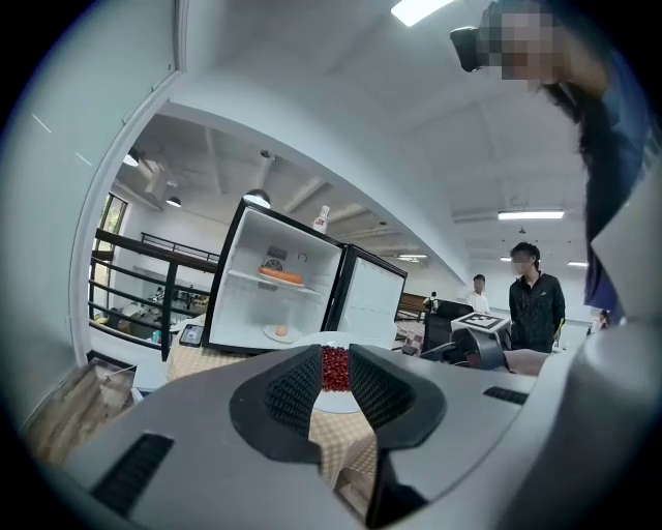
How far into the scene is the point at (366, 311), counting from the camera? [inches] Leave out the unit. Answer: 25.6
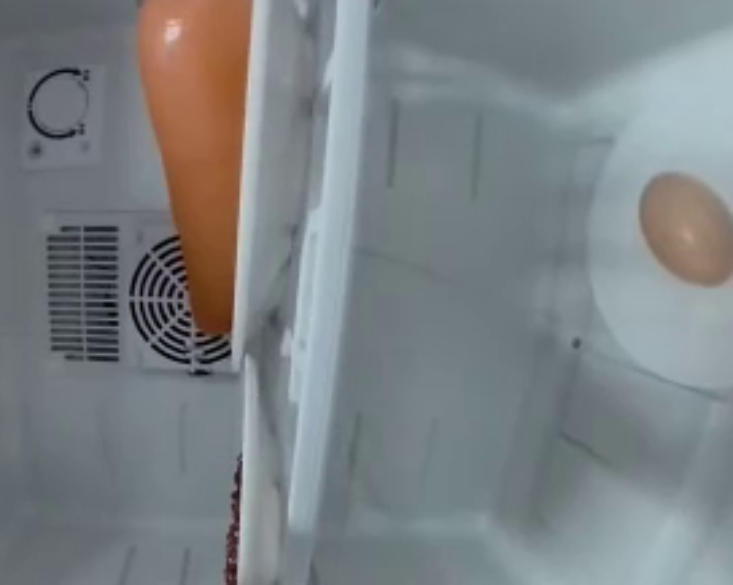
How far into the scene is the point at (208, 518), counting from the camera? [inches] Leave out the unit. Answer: 9.7
